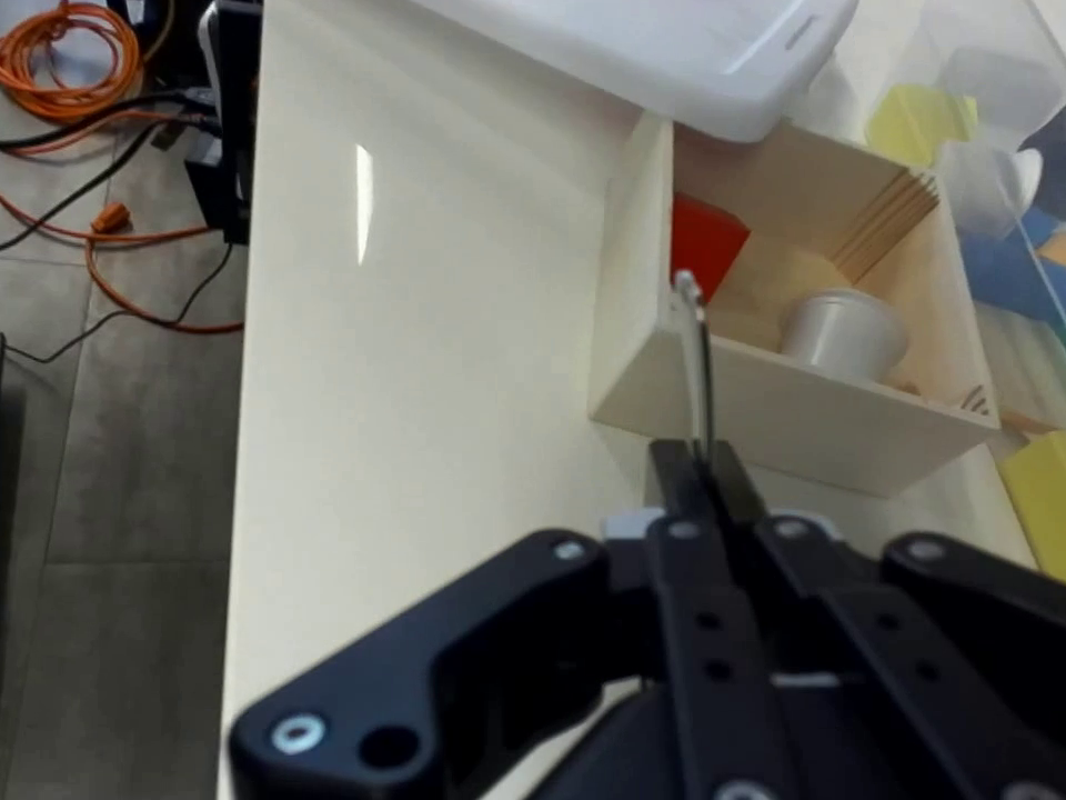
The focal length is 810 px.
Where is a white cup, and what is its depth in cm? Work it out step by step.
Pixel: (846, 331)
Edge pixels: (792, 310), (902, 357)
Size in pixels = sqrt((902 - 792)**2 + (357 - 310)**2) = 120 px
Real size ~ 4.5 cm
Distance from the camera = focal length * real size / size in pixels = 810 * 4.5 / 120 = 30.4 cm
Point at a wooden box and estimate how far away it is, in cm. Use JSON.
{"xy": [841, 212], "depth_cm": 37.1}
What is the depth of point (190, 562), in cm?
106.5
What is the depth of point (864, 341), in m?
0.307
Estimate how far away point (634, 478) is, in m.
0.301
